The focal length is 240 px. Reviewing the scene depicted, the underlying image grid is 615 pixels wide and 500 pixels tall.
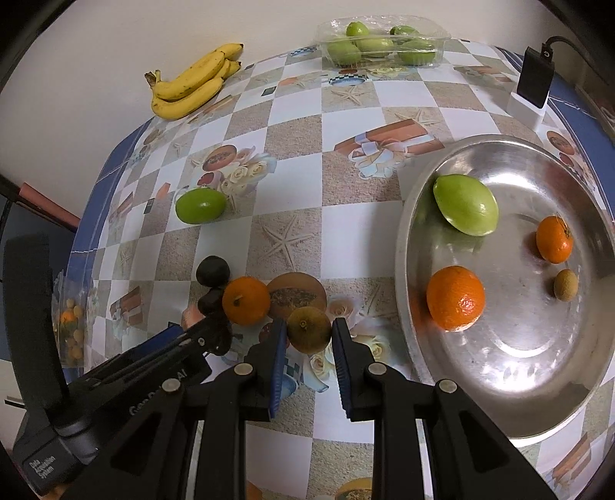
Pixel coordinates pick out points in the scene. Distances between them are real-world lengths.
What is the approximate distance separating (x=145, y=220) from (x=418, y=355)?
0.358 m

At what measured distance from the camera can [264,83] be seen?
292 millimetres

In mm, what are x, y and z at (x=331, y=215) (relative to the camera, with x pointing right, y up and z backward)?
(21, 41, -190)

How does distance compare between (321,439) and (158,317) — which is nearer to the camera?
(321,439)

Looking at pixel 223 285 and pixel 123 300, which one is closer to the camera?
pixel 223 285

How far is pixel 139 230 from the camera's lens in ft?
0.921

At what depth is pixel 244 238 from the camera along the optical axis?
0.211 meters

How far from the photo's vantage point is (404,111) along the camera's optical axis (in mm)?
196

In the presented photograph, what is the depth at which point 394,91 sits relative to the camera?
20.8 cm

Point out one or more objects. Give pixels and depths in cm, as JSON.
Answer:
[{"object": "silver metal dish", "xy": [408, 215], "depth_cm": 13.7}, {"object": "counter", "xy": [346, 215], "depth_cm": 18.5}, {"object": "small brownish-green round fruit", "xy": [308, 329], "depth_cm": 12.2}]

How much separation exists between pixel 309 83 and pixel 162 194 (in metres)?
0.260

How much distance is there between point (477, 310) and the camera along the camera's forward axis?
0.351ft

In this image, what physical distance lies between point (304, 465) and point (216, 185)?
28.8cm

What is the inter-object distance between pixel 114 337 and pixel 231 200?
26.2 cm

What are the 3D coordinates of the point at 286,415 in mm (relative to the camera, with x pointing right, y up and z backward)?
(-15, -115, -153)

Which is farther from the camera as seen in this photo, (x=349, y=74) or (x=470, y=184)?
(x=349, y=74)

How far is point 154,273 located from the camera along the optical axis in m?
0.242

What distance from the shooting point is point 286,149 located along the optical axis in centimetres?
22.7
